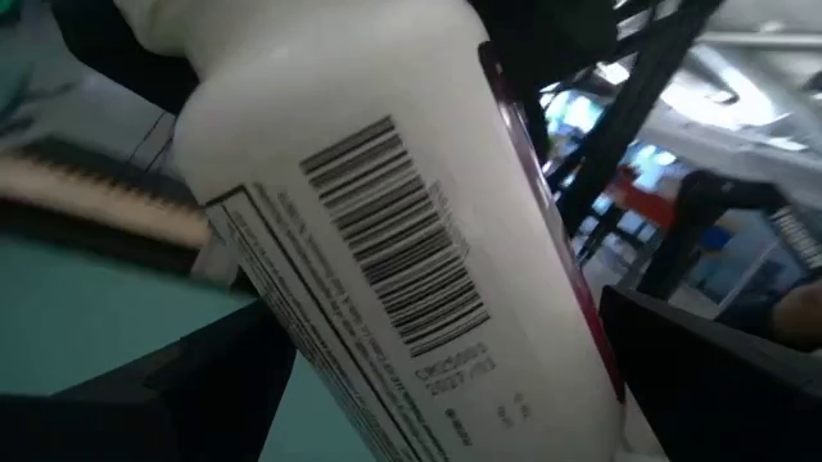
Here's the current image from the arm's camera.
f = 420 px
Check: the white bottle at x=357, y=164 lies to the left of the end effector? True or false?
True.
